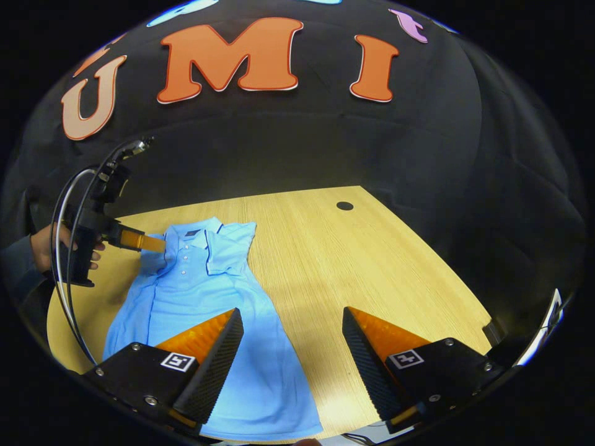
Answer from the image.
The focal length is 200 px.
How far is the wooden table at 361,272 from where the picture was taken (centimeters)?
35.1 cm
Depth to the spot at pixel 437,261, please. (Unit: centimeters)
36.2 cm
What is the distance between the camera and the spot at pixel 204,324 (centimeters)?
10.7 cm
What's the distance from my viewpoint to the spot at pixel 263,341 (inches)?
8.9 in
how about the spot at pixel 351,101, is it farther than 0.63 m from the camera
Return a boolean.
false
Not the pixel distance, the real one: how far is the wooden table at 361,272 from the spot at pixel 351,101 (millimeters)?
500 mm
